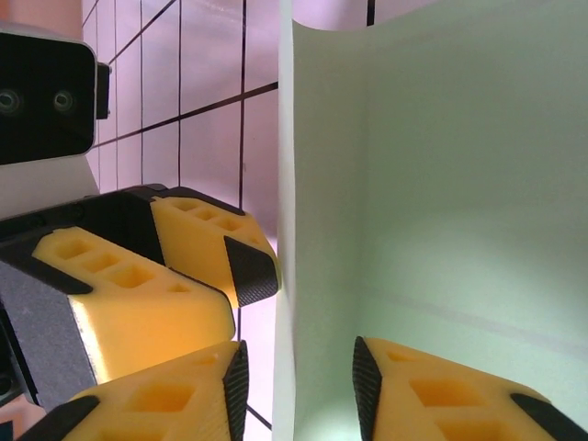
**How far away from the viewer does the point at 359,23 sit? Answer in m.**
Looks like 0.155 m.

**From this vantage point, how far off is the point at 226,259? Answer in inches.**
Roughly 5.4 in from the viewpoint.

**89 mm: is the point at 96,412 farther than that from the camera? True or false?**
False

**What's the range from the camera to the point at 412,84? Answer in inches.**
Depth: 5.4 in.

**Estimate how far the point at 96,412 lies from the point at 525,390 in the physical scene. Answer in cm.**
roughly 7.5 cm

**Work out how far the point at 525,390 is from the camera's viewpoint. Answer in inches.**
Somewhere near 2.5 in.

